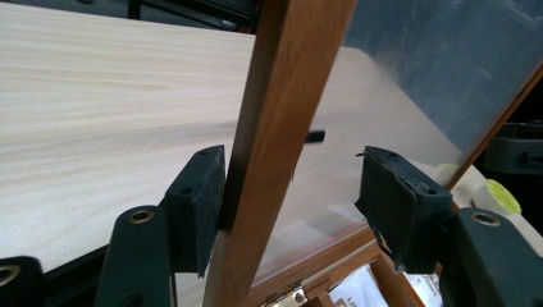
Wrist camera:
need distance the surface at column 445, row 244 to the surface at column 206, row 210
roughly 63mm
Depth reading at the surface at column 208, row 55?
roughly 337mm
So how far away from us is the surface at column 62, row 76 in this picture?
roughly 229mm
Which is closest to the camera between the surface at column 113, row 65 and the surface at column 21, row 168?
the surface at column 21, row 168
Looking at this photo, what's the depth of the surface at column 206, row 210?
roughly 77mm
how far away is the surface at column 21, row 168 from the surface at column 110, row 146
roughly 53mm
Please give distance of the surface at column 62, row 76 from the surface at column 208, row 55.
roughly 155mm
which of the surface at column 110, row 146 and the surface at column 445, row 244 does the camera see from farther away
the surface at column 110, row 146
